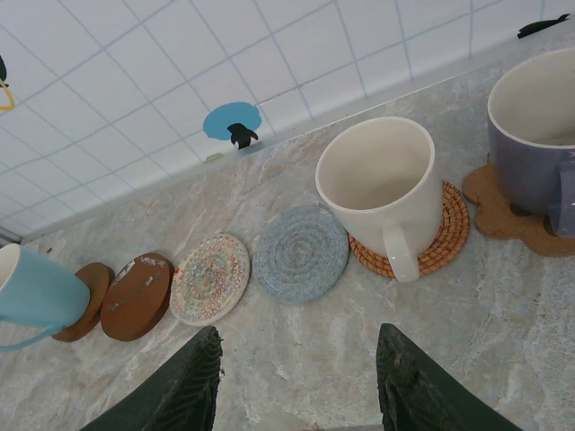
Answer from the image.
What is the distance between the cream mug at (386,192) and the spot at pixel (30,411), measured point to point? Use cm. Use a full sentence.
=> The actual distance between the cream mug at (386,192) and the spot at pixel (30,411) is close to 48.1 cm.
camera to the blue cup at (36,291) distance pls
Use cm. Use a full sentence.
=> Along the camera's viewing axis, the blue cup at (36,291) is 39.3 cm out.
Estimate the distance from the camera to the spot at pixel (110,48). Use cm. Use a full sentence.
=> The depth of the spot at pixel (110,48) is 41.4 cm.
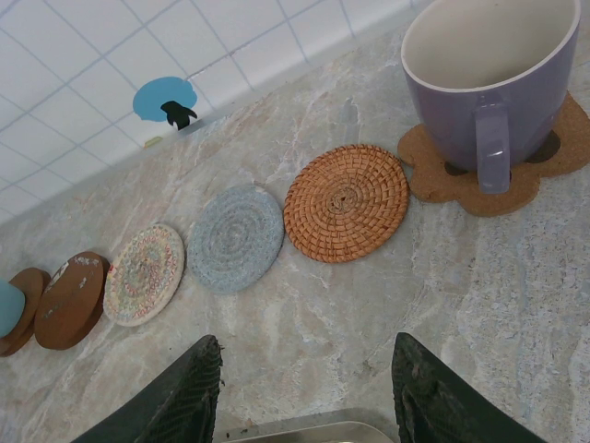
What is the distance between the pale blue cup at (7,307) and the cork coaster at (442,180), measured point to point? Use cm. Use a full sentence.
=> The actual distance between the pale blue cup at (7,307) and the cork coaster at (442,180) is close to 48.2 cm.
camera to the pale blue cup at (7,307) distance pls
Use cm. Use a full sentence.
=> Along the camera's viewing axis, the pale blue cup at (7,307) is 41.1 cm out.
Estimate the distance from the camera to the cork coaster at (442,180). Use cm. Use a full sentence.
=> The depth of the cork coaster at (442,180) is 25.9 cm.
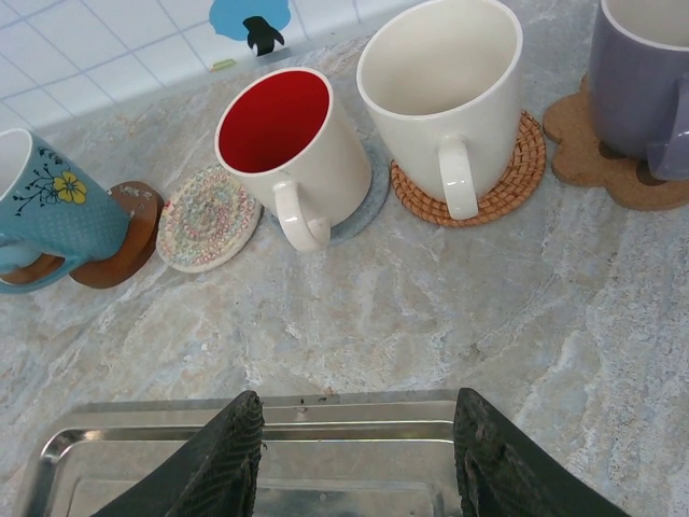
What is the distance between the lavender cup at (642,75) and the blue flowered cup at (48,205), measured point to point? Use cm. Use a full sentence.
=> The actual distance between the lavender cup at (642,75) and the blue flowered cup at (48,205) is close to 37.9 cm.
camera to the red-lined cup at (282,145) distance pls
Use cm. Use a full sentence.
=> Along the camera's viewing axis, the red-lined cup at (282,145) is 31.7 cm out.
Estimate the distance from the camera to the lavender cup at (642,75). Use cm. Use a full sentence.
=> The depth of the lavender cup at (642,75) is 19.8 cm.
